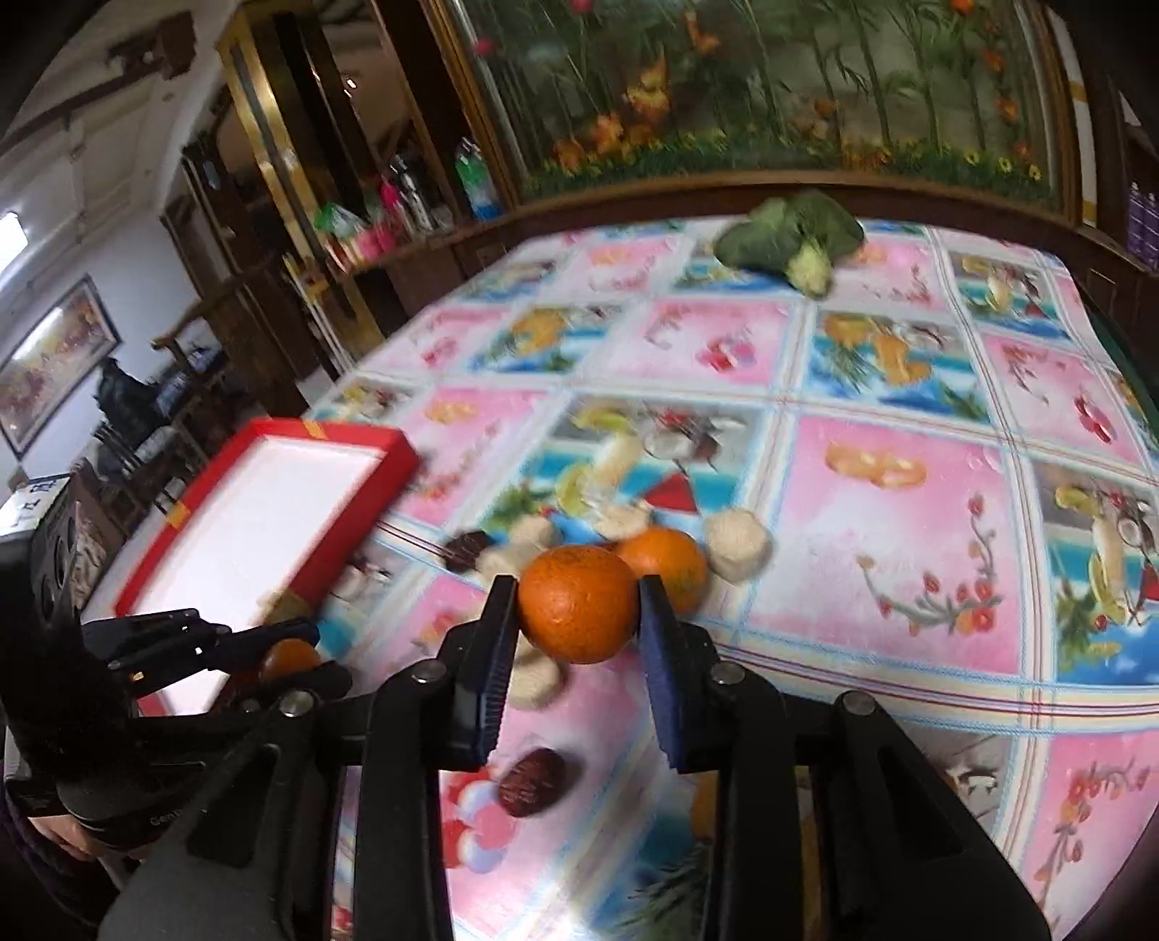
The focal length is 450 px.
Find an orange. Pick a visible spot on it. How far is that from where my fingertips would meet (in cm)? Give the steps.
Where the fingertips would meet: at (578, 600), depth ≈ 12.9 cm
Orange: at (577, 596), depth ≈ 10.5 cm
Ahead = object depth - fingertip depth = 10.5 - 12.9 = -2.4 cm
Right of the fingertips ≈ 0.0 cm
Down from the fingertips ≈ -0.8 cm
Distance = √(ahead² + right² + down²) = √((-2.4)² + 0.0² + (-0.8)²) = 2.5 cm
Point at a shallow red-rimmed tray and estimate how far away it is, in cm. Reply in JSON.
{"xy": [259, 537], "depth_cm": 27.8}
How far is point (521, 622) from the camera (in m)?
0.111
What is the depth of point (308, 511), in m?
0.284
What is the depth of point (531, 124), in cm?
112.9
